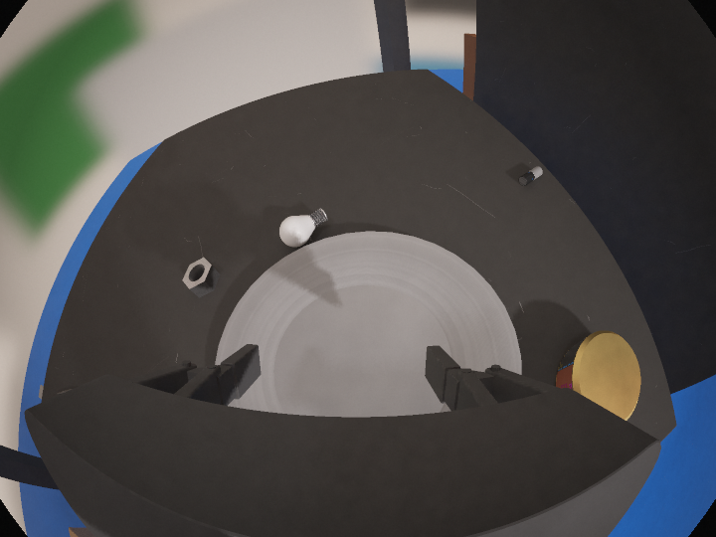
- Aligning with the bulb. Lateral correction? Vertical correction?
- Move 0.049 metres to the left and 0.096 metres up.
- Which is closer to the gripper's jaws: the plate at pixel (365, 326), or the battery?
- It's the plate that's closer.
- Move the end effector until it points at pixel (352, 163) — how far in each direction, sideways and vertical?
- You'd go 0.002 metres to the right and 0.209 metres up.
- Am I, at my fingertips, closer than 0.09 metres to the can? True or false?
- False
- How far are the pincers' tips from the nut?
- The nut is 0.199 metres away.
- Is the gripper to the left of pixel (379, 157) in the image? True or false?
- True
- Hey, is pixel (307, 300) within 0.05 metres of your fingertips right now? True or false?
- False
